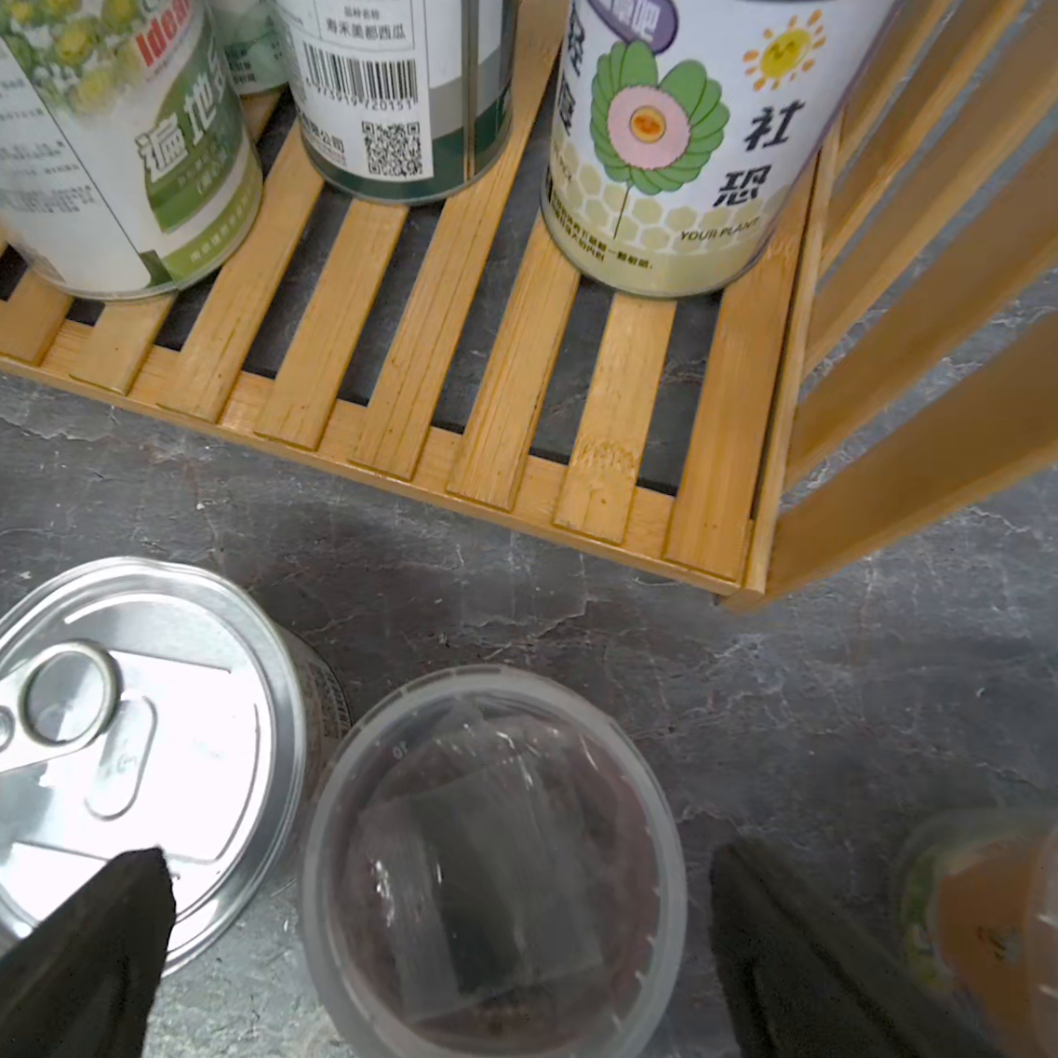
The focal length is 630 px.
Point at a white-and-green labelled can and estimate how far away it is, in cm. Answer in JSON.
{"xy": [398, 67], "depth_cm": 16.9}
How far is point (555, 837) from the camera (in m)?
0.117
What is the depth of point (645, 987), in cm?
11.1
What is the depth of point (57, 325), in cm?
20.3
